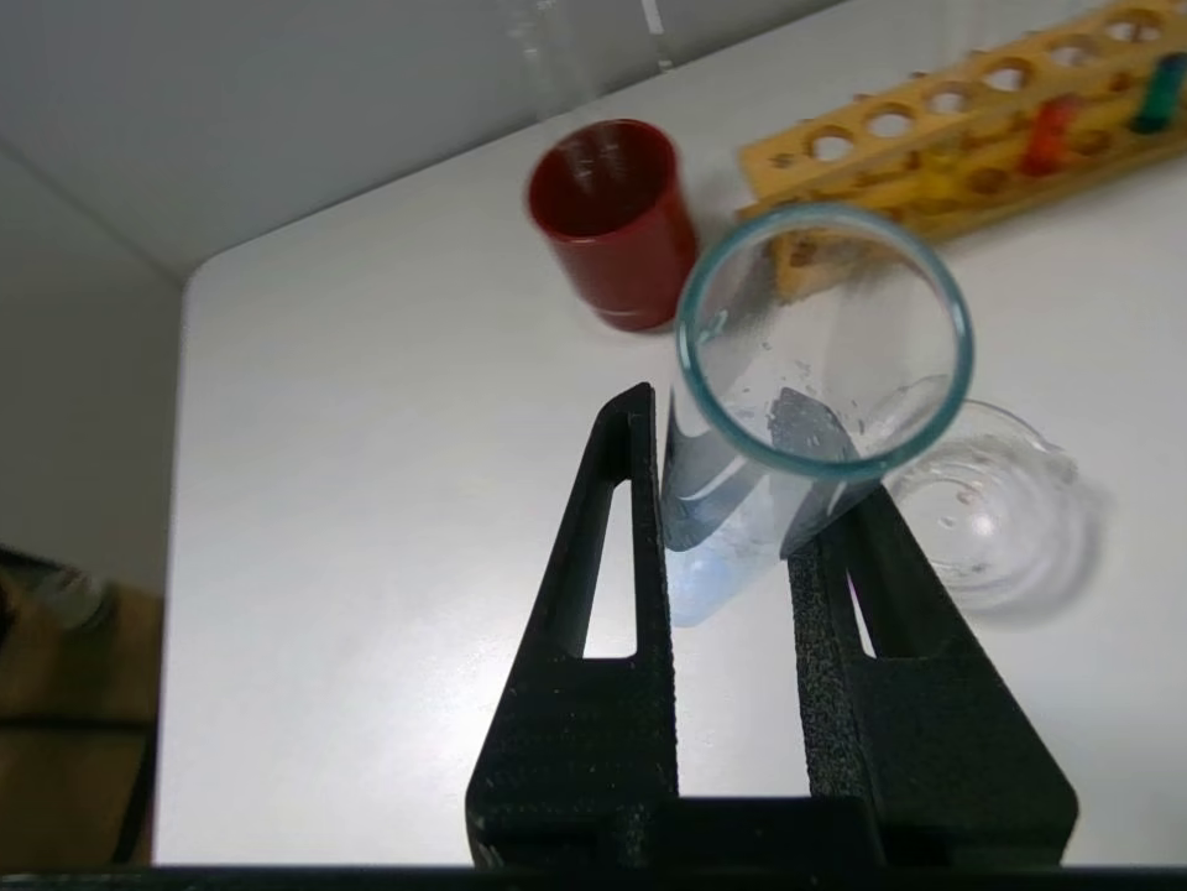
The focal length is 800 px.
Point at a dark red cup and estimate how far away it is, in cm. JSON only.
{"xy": [575, 208], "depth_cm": 44.5}
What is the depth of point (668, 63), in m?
0.562
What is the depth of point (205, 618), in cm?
46.6
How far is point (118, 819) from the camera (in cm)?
137.7
